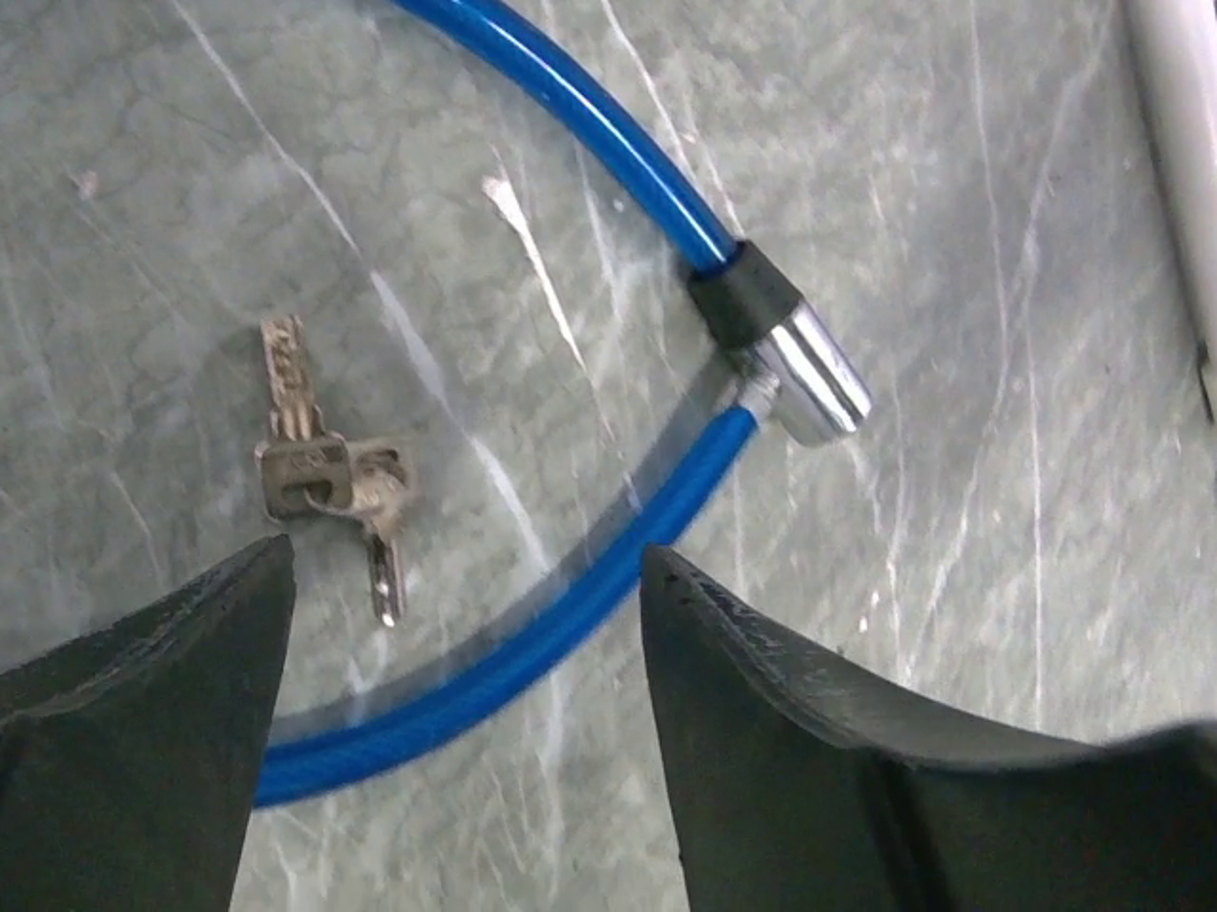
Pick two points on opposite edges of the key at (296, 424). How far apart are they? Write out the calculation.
True size ≈ 4.0 cm
Edge pixels: (276, 321), (314, 512)
Size in the image = √((314 - 276)² + (512 - 321)²) = 195 px
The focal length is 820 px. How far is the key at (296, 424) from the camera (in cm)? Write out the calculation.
Depth = focal length × true size / size in the image = 820 × 4.0 / 195 = 16.8 cm
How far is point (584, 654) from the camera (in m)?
0.214
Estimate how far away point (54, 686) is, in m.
0.082
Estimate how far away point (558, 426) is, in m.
0.205
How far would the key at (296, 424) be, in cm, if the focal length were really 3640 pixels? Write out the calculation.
Depth = focal length × true size / size in the image = 3640 × 4.0 / 195 = 74.7 cm
